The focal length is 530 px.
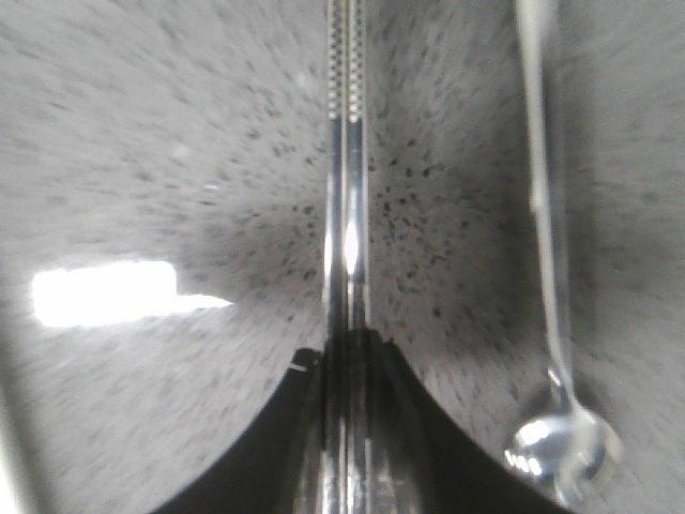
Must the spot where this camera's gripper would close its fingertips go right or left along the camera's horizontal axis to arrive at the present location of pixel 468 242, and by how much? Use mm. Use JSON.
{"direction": "right", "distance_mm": 34}

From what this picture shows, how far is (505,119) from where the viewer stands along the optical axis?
0.465ft

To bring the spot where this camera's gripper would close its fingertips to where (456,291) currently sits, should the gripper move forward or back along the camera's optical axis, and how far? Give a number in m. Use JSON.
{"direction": "forward", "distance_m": 0.036}

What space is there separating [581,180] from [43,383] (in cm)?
16.5

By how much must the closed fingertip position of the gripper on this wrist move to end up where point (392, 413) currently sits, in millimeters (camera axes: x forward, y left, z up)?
(-30, -6, 4)

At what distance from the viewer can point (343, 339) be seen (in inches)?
4.90

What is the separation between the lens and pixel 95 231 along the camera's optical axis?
0.15m

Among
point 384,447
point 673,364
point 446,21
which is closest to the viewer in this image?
point 384,447

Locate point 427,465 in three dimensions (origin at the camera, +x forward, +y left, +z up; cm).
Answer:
(7.1, -1.2, -2.9)

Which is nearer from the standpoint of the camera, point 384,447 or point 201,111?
point 384,447

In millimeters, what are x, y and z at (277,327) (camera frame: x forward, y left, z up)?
(154, 18, -24)

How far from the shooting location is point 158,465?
0.16 meters

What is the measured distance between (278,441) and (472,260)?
3.53 inches

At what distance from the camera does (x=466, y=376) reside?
0.520 ft

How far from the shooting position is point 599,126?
0.468 ft

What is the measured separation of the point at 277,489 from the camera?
6.6cm

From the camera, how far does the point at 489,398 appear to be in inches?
6.30

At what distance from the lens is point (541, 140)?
14.3cm

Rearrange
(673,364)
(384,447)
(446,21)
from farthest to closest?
1. (673,364)
2. (446,21)
3. (384,447)

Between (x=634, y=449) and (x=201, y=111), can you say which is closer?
(x=201, y=111)

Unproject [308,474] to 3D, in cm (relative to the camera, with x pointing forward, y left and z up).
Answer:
(8.2, 0.5, -3.6)

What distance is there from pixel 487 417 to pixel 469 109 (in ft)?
0.30

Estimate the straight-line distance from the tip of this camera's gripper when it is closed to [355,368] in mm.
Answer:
8

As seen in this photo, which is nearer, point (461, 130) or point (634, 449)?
point (461, 130)

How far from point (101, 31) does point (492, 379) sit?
144 mm

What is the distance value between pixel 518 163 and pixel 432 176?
0.02m

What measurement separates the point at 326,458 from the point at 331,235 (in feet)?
0.19
